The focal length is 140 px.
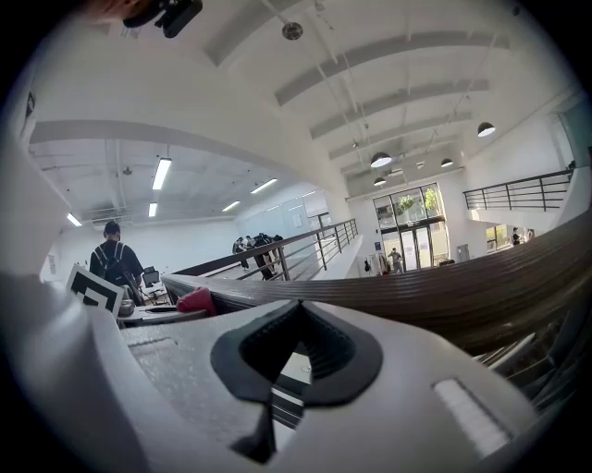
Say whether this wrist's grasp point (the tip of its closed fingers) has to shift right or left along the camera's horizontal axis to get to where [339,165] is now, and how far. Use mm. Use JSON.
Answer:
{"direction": "right", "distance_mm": 1673}

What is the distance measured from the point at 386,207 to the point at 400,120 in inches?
161.17

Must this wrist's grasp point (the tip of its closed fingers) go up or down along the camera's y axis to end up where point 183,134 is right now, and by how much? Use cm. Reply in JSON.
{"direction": "up", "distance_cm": 90.1}

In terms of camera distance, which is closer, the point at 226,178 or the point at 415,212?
the point at 226,178

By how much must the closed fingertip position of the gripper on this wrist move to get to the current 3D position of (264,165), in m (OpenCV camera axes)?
(-0.519, -1.031, 1.785)

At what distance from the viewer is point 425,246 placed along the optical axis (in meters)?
5.545

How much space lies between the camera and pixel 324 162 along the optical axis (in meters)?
3.999

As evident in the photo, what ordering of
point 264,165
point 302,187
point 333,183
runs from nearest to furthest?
point 264,165 → point 333,183 → point 302,187

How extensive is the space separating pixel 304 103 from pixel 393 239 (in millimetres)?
6808

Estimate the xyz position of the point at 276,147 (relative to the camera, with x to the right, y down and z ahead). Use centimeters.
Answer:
(-37.1, -132.1, 194.6)

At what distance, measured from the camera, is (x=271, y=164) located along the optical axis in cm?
192.7

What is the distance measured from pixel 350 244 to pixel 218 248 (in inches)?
222.01

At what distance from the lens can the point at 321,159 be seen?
3810mm

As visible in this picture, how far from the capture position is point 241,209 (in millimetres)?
6419

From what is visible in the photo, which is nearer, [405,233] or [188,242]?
[188,242]

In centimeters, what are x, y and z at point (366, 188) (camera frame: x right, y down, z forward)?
(317.8, -208.9, 613.2)

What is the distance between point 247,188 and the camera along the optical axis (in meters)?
5.722

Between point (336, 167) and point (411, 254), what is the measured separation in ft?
18.570

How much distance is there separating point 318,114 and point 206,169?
3543mm

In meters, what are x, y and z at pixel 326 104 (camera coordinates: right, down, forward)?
(0.613, -2.923, 2.497)

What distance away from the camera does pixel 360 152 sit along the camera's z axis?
4569 mm

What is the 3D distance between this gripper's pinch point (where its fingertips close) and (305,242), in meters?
5.003

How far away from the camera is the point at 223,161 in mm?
3554

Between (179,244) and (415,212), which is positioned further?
(415,212)

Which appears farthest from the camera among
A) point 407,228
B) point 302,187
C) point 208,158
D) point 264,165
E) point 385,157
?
point 407,228

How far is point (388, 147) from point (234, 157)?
5.676 meters

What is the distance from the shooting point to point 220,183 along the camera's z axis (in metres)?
4.703
